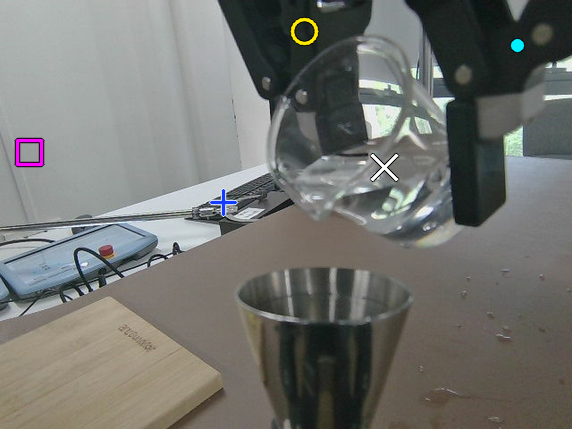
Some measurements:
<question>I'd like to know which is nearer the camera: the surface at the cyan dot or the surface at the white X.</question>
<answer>The surface at the cyan dot</answer>
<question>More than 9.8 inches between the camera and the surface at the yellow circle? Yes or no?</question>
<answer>No</answer>
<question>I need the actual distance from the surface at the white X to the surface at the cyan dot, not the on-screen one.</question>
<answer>Roughly 2.1 inches</answer>
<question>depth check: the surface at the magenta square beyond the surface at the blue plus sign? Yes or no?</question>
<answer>Yes</answer>
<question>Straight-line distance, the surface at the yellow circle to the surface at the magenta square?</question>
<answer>Roughly 98.2 inches</answer>
